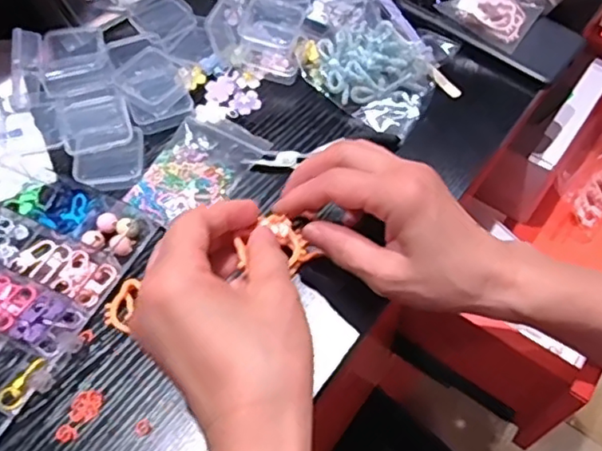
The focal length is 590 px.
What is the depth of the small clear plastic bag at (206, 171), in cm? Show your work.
Opposite edges: (237, 125), (158, 224)
Real size ≈ 9.0 cm
Apparent size = √((237 - 158)² + (224 - 125)²) = 127 px
Depth = focal length · real size / apparent size = 590 · 9.0 / 127 = 41.8 cm
